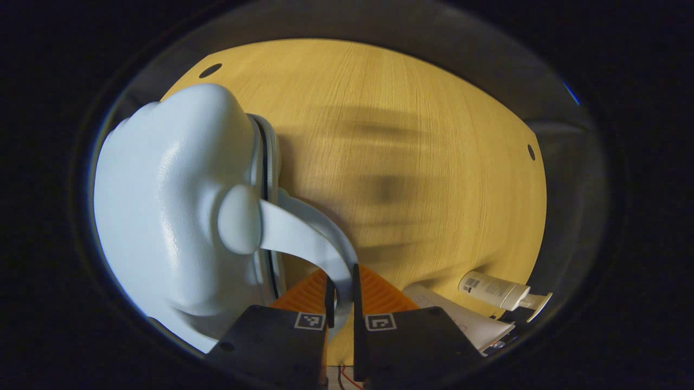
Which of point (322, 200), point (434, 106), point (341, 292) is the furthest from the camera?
point (434, 106)

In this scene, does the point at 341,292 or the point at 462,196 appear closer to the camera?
the point at 341,292

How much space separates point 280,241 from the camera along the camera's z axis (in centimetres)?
8.6

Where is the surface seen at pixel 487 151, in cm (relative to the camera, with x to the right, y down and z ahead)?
(25.8, -9.9, 23.1)

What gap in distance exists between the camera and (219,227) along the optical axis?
61mm

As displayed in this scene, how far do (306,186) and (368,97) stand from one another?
164 mm

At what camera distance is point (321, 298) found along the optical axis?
0.083 m

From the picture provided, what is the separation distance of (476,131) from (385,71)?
20.5 centimetres

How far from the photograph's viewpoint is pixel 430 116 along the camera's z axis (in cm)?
21.6

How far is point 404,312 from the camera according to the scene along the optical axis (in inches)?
2.37

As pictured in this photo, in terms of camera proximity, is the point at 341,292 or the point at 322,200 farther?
the point at 322,200

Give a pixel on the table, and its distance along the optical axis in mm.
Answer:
(412, 136), 206 mm

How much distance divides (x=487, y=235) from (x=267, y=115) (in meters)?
0.384

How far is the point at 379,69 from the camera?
0.701 ft

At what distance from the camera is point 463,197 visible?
210mm

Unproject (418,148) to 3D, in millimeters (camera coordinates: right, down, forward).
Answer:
(93, -75, 205)

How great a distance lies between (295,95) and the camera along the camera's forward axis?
19.0 cm

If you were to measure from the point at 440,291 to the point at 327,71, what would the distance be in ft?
1.359
